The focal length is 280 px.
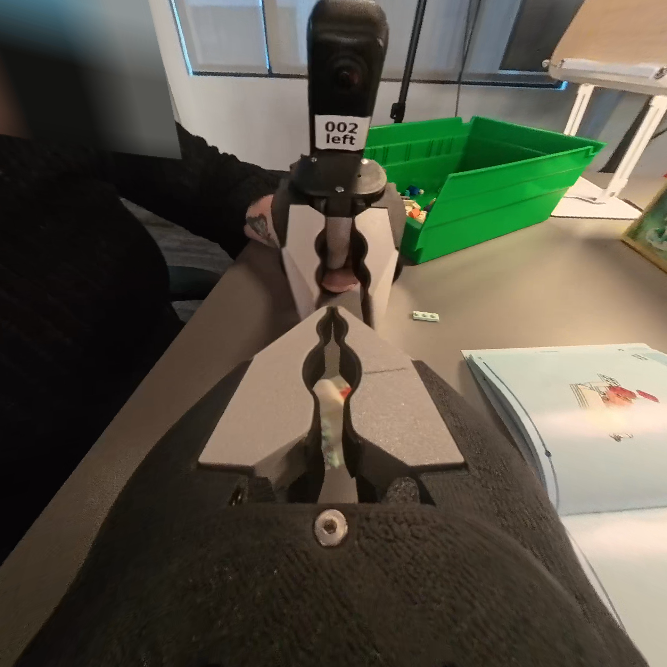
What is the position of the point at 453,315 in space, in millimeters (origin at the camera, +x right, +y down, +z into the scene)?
(119, -17, 276)

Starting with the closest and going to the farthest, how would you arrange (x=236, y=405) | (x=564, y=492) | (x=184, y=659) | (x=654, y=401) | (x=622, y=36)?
(x=184, y=659) → (x=236, y=405) → (x=564, y=492) → (x=654, y=401) → (x=622, y=36)

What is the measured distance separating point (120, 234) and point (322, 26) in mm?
237

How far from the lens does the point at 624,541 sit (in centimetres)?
14.9

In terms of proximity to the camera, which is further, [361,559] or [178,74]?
[178,74]

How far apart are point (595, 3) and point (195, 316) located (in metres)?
0.762

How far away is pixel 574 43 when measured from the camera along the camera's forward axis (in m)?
0.464

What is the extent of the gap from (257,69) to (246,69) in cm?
10.4

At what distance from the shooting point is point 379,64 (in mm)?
161

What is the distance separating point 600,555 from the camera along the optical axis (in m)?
0.145

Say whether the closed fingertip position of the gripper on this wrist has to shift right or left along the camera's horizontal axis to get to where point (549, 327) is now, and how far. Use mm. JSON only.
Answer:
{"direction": "right", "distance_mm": 206}

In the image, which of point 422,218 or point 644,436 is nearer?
point 644,436

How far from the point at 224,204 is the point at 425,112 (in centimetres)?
270.3

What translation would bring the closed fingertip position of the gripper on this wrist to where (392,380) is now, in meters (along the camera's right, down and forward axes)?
(0.019, 0.028, -0.065)

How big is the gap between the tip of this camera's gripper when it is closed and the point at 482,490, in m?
0.110

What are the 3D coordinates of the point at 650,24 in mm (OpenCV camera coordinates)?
(414, -403, 366)

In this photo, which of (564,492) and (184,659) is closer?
(184,659)

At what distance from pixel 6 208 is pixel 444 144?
550mm

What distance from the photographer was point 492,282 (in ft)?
1.042

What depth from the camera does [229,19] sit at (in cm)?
215.9

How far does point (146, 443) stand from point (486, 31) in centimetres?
305.0

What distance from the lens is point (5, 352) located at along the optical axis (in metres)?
0.171

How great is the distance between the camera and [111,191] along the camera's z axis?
0.275 m

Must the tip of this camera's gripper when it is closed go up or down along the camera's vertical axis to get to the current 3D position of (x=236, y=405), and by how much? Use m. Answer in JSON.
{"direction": "down", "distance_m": 0.034}

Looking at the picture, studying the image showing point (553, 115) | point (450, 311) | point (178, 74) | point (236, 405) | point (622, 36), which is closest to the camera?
point (236, 405)

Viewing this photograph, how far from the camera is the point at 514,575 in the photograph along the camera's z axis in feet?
0.145

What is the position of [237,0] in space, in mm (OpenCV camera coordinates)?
(-715, -2482, 2083)
